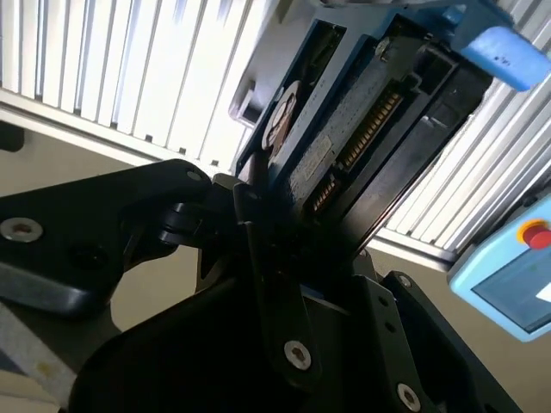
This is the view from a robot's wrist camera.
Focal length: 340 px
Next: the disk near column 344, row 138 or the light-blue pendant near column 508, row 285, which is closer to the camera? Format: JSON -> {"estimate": "disk"}
